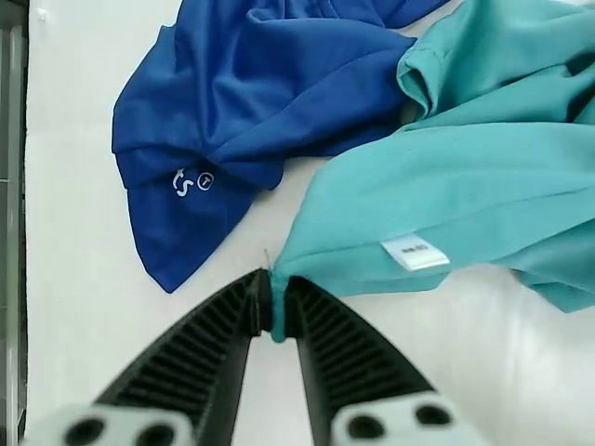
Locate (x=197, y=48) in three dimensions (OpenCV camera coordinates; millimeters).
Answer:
(-59, -102, 247)

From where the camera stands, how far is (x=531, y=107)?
19.3cm

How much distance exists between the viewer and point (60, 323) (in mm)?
366

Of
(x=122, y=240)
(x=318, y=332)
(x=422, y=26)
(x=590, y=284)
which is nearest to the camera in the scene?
(x=318, y=332)

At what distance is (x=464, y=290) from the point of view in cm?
22.9

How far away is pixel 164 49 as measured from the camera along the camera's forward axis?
0.268m

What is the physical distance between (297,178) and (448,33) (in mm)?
116

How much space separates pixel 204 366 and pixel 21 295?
38.4 cm

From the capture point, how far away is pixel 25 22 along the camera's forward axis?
1.271 feet

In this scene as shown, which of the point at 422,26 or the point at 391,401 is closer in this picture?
the point at 391,401

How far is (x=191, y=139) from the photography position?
249mm

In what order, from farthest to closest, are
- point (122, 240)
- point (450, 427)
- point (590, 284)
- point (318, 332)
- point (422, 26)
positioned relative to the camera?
point (122, 240)
point (422, 26)
point (590, 284)
point (318, 332)
point (450, 427)

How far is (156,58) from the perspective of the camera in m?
0.268

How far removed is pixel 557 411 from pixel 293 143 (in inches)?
7.69

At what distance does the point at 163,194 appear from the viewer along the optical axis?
0.280 m

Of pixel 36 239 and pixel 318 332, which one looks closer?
pixel 318 332

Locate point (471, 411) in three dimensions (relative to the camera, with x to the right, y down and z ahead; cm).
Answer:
(9.4, 10.2, 22.9)

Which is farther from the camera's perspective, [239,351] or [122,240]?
[122,240]

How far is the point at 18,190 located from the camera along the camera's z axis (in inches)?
15.38

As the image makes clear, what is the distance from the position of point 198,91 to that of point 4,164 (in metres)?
0.259

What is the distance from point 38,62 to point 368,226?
0.374m

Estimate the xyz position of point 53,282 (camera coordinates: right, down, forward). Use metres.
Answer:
(-0.214, 0.052, 0.369)

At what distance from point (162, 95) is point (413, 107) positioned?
0.491 feet
